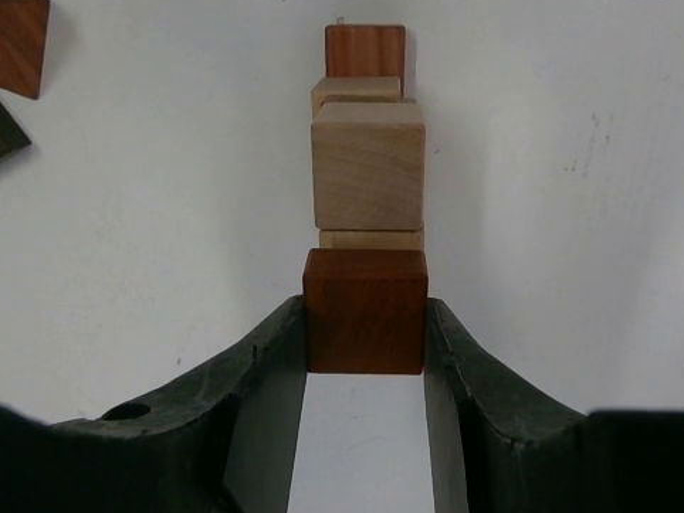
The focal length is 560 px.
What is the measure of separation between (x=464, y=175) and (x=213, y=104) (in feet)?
0.357

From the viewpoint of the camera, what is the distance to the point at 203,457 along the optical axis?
0.068 metres

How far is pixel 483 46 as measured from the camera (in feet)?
0.695

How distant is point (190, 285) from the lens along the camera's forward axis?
0.272 m

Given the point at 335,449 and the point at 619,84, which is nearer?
the point at 619,84

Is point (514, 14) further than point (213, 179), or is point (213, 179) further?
point (213, 179)

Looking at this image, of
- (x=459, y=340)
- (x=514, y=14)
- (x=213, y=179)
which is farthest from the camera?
(x=213, y=179)

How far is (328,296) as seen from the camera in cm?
14.0

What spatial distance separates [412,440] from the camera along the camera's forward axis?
303 mm

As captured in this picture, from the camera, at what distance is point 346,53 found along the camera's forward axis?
0.206m

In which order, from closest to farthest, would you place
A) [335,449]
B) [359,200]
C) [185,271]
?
[359,200], [185,271], [335,449]

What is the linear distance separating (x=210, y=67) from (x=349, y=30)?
0.196ft

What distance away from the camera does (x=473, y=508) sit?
0.202ft

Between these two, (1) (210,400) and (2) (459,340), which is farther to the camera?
(2) (459,340)

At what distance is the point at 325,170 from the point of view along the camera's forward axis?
148mm

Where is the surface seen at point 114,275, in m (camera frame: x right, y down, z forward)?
(-0.108, 0.009, 0.274)

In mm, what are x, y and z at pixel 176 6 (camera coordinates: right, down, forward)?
(-64, -97, 217)

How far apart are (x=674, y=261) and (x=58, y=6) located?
0.282 m

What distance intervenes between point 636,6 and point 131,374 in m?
0.288

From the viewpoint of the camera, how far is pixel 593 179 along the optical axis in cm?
23.1

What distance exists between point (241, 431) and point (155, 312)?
0.694ft

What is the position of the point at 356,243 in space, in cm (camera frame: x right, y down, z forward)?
(0.4, -0.4, 15.5)

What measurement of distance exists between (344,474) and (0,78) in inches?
9.98
